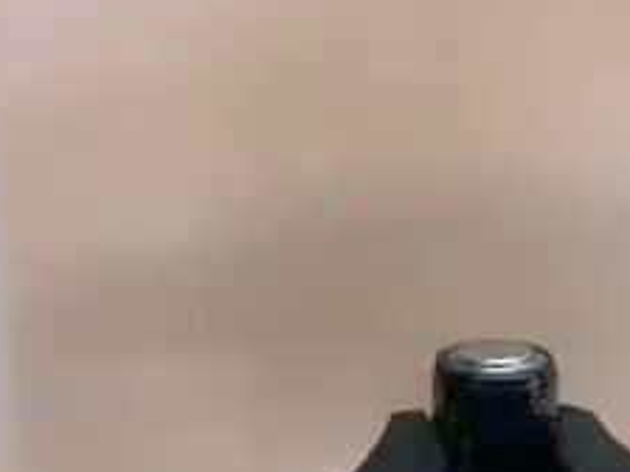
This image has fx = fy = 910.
Input: Find the distance between the spot at pixel <97, 195> and the camera. Answer in centimetres.
Output: Approx. 12.2cm
Input: Guess how far the spot at pixel <293, 226> is from the lens. Answer in centimetres.
Output: Approx. 12.2cm
Input: Range to the spot at pixel <468, 234> (centimetres)?
Output: Approx. 12.1cm
Input: Looking at this photo, is the spot at pixel <611, 26> or the spot at pixel <530, 425> farther from where the picture was taken?
Output: The spot at pixel <611, 26>
Input: how far away is the spot at pixel <32, 74> from the camera in this shot
Answer in centimetres.
Output: Approx. 12.0cm
Input: Measure how far the spot at pixel <611, 26> and the spot at pixel <530, 425> are from each other. Answer in centimetres.
Output: Approx. 5.5cm
Input: what's the real distance the spot at pixel <97, 195> to the spot at pixel <293, 226>
Answer in centimetres.
Output: Approx. 2.5cm
Input: what depth is the spot at pixel <322, 155> at
Answer in centimetres.
Output: Approx. 12.0cm
